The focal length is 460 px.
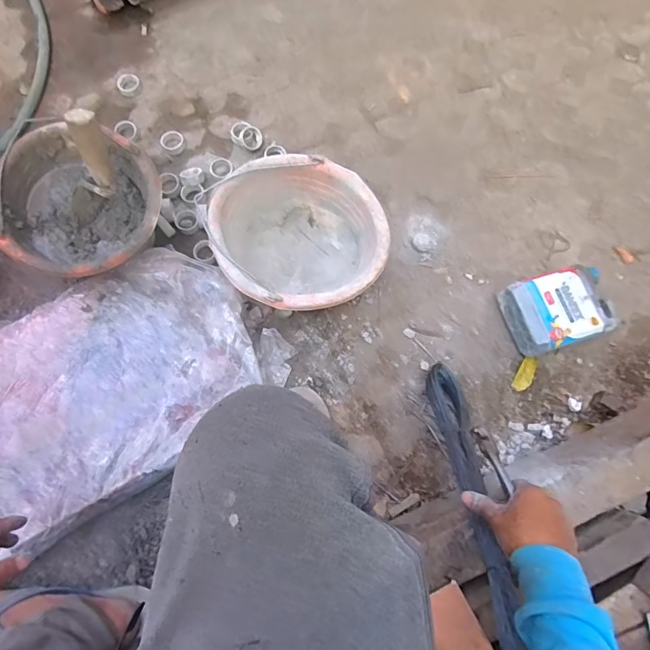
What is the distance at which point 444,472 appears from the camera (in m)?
0.745

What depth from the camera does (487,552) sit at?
1.830ft

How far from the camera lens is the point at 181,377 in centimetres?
69.0

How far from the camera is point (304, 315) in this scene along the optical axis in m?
0.795

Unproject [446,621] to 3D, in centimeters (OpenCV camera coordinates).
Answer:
(14.8, 36.2, 55.6)

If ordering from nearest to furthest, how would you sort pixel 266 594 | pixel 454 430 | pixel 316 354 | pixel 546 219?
1. pixel 266 594
2. pixel 454 430
3. pixel 316 354
4. pixel 546 219

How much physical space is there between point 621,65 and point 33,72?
1.204 m

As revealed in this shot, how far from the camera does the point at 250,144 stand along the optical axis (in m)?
0.871

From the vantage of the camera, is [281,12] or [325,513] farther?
[281,12]

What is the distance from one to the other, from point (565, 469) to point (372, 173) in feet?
1.967

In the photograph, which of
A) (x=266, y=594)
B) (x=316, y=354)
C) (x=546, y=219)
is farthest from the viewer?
(x=546, y=219)

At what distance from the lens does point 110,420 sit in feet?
2.214

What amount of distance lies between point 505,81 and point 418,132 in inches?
9.04

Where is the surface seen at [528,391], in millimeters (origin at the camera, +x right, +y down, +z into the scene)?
(349, 115, 792)

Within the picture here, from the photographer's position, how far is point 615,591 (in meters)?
0.648

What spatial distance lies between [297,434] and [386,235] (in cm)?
44.7

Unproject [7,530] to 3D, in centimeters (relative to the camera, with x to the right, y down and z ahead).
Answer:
(-32.0, 20.7, 44.5)

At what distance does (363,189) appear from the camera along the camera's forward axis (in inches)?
27.09

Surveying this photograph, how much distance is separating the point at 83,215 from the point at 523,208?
783mm

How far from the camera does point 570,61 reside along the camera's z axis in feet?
3.246

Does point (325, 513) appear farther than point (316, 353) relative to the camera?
No

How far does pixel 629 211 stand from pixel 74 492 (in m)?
1.110

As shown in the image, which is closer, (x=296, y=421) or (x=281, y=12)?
(x=296, y=421)
